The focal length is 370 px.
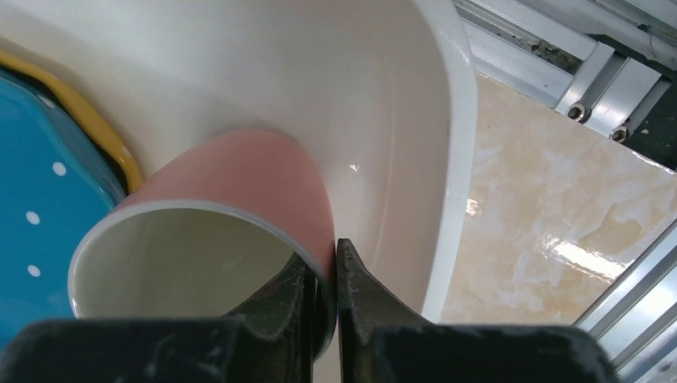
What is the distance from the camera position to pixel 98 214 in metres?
0.185

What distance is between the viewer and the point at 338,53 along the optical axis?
7.04 inches

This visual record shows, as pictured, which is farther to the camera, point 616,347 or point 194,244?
point 616,347

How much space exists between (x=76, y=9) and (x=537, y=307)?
31.0 cm

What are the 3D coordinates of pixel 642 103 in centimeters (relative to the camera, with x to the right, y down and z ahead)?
(16.5, -4.8, 20.1)

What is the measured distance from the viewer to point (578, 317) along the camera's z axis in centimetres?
24.1

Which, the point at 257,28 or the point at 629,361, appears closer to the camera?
the point at 257,28

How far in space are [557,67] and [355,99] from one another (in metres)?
0.110

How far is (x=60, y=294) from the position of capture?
0.694 ft

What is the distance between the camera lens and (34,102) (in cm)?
16.0

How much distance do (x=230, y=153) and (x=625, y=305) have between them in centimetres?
25.6

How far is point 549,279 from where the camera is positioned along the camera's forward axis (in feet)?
0.755

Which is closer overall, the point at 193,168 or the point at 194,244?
the point at 193,168

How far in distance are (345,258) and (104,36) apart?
168mm

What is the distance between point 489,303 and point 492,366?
23.2 centimetres

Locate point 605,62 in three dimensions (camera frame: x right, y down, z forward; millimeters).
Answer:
(140, -68, 194)

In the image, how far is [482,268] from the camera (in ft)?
0.753

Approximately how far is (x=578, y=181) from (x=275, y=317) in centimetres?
19.6

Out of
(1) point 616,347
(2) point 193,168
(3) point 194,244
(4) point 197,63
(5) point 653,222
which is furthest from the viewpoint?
(1) point 616,347

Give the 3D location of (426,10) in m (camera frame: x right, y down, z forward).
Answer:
(0.024, -0.049, 0.101)

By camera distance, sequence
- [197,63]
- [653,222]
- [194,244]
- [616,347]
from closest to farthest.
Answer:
[194,244], [197,63], [653,222], [616,347]

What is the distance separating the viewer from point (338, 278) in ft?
0.336

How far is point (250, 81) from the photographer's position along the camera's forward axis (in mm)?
189
